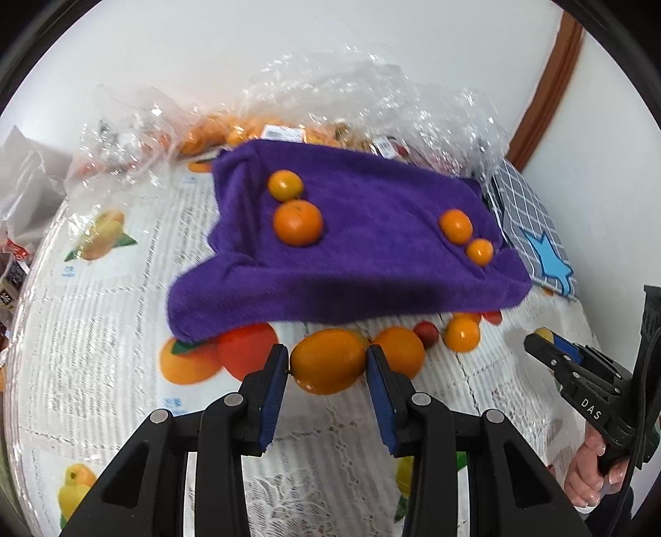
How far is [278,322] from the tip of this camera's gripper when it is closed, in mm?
58

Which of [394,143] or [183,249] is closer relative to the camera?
[183,249]

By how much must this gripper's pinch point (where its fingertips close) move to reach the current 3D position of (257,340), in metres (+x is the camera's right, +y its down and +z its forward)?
(-0.047, 0.002, 0.035)

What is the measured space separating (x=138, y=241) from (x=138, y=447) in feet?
0.654

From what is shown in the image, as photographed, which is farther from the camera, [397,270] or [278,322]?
[397,270]

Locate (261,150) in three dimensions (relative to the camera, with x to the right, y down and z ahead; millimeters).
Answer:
(-75, -159, 260)

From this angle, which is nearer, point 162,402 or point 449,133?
point 162,402

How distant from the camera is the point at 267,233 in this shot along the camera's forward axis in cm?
21.8

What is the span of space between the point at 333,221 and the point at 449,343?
159 mm

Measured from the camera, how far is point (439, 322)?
21.2 cm

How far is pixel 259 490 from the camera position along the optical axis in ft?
0.356

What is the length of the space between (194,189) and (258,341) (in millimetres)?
190

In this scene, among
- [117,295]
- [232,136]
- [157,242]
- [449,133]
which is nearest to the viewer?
[117,295]

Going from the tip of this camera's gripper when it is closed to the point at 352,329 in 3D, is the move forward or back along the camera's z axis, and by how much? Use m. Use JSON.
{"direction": "forward", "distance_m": 0.058}

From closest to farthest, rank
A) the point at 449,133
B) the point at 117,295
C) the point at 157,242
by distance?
the point at 117,295 < the point at 157,242 < the point at 449,133

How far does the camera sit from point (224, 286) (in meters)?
0.145

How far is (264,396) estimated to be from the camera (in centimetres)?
7.9

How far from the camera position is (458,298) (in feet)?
0.672

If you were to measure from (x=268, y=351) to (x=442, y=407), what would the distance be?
12.1 centimetres

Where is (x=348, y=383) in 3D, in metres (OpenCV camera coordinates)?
(0.011, 0.046, 0.115)

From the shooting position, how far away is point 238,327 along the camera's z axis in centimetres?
16.5

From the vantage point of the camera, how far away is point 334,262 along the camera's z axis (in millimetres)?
215

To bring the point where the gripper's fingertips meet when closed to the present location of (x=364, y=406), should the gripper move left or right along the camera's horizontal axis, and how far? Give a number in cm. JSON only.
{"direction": "right", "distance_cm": 2.6}

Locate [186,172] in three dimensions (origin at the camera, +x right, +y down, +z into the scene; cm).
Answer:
(-16.8, -13.7, 25.2)

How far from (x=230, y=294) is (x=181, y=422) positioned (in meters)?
0.090

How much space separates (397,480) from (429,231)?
0.848ft

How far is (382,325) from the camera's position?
0.647 ft
